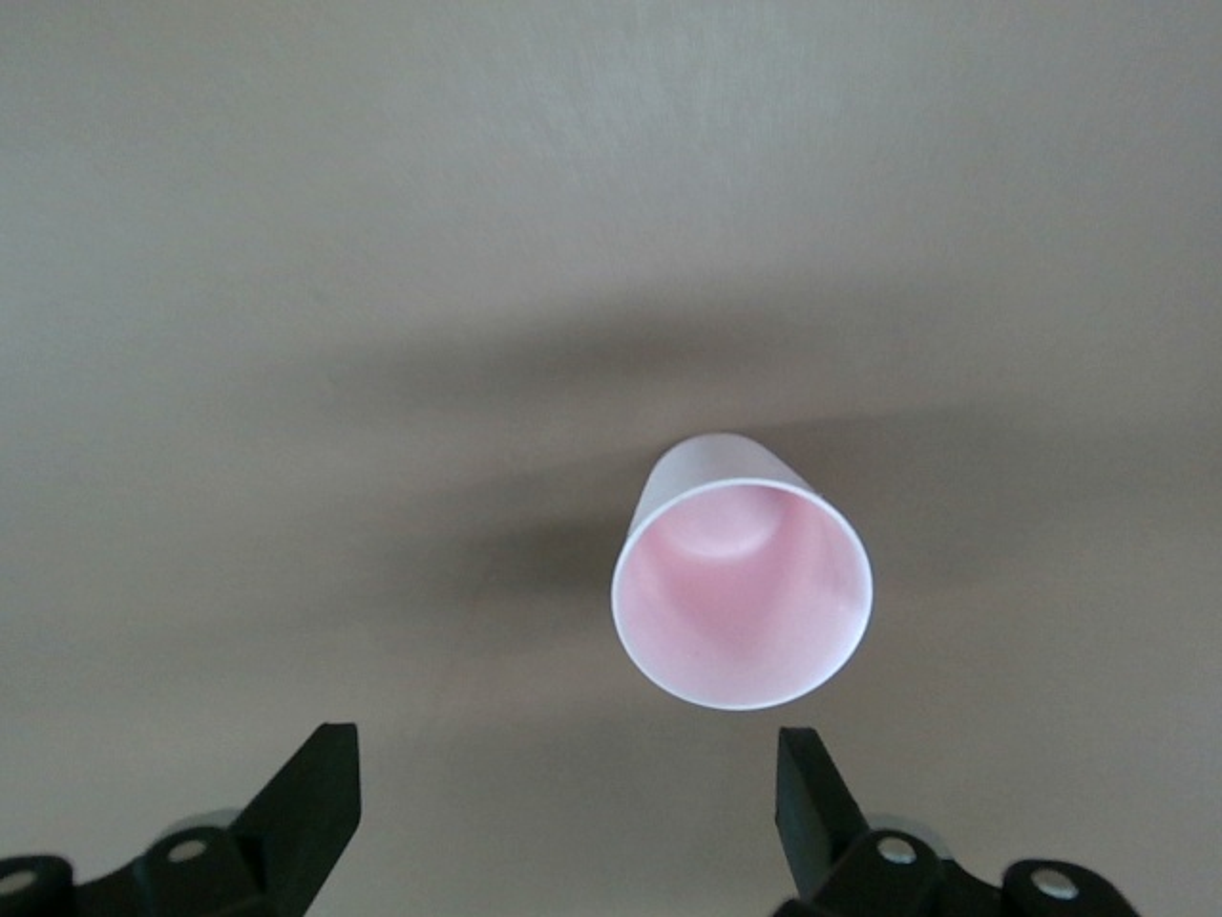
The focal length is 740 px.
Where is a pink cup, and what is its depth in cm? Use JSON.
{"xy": [732, 558], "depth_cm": 29.5}
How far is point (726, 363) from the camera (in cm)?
27.8
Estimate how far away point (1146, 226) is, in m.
0.260
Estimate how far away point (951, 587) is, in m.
0.306
